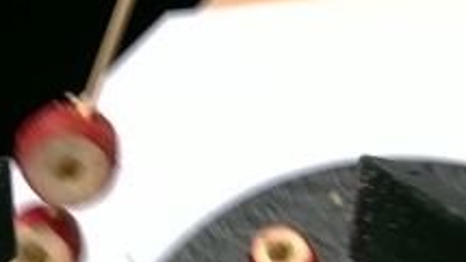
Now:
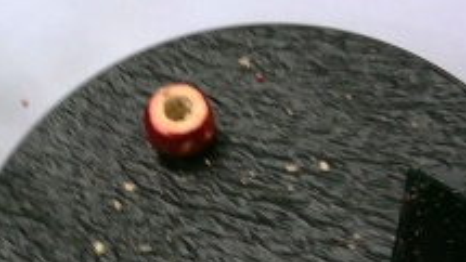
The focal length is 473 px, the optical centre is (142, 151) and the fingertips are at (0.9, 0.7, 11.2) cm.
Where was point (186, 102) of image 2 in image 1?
[288, 246]
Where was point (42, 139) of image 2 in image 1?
out of view
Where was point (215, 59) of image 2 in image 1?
[306, 200]
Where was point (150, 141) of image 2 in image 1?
out of view
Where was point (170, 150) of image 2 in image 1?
out of view
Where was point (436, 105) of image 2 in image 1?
out of view
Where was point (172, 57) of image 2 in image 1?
[264, 201]
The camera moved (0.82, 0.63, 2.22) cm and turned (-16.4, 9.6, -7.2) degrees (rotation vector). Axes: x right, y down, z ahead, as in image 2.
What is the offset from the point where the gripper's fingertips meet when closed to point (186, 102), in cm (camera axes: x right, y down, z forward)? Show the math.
Same point in image 1: (288, 246)
Lens distortion: small
Without the rotation = (288, 246) rotated by (16.4, -9.6, 7.2) degrees = (199, 120)
Parallax in y = 120 - 102 = 18 px
Pixels from centre = 120 - 151 = -31 px
Depth = (focal length * move down - pixels from centre * move ahead) / parallax = (473 * 0.63 - (-31) * 2.22) / 18 = (297.99 - (-68.82)) / 18 = 366.81 / 18 = 20.4 cm
Right of the camera = (x - centre x) * depth / focal length = (186 - 142) * 20.4 / 473 = 1.9 cm
Down from the camera = (y - centre y) * depth / focal length = (102 - 151) * 20.4 / 473 = -2.1 cm
Offset = (right, down, depth) - fingertips = (1.9, -2.1, 20.4) - (0.9, 0.7, 11.2) = (1.0, -2.8, 9.2) cm
Between the fingers? no
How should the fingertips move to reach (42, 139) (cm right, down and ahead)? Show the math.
Same point in image 1: out of view, so can't triangulate
Depth: about 22.5 cm
Right of the camera = (x - centre x) * depth / focal length = (42 - 142) * 22.5 / 473 = -4.8 cm
Down from the camera = (y - centre y) * depth / focal length = (139 - 151) * 22.5 / 473 = -0.6 cm
Offset = (right, down, depth) - fingertips = (-4.8, -0.6, 22.5) - (0.9, 0.7, 11.2) = (-5.7, -1.3, 11.3) cm
Between the fingers? no
